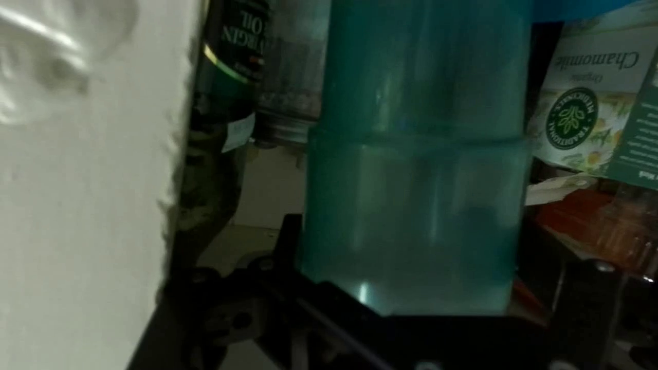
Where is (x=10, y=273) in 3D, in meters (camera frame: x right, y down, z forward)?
(-0.075, 0.020, 0.088)

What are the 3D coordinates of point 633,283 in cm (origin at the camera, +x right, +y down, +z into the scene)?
(9.0, 2.9, 11.3)

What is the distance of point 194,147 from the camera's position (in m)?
0.16

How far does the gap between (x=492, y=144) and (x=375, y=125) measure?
0.04 meters

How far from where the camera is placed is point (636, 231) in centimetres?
26.7

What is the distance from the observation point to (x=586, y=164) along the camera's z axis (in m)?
0.23

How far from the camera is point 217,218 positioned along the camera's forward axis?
177mm

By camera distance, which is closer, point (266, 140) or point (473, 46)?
point (473, 46)

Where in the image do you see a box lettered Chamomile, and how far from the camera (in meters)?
(581, 103), 0.237 meters

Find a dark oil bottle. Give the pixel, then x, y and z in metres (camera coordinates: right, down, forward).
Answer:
[231, 56], at (-0.040, -0.052, 0.150)

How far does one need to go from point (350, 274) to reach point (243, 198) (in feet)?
1.04

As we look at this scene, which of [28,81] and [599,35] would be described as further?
[599,35]

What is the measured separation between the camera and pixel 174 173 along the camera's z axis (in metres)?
0.09

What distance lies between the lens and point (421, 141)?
0.12 meters

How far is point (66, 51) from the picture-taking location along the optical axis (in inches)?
3.03

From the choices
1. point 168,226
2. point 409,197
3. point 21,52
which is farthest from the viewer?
point 409,197

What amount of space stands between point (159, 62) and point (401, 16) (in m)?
0.08

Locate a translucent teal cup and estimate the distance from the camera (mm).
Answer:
(416, 221), 126 mm

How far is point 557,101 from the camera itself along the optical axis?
10.13 inches

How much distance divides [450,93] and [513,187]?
0.04 m
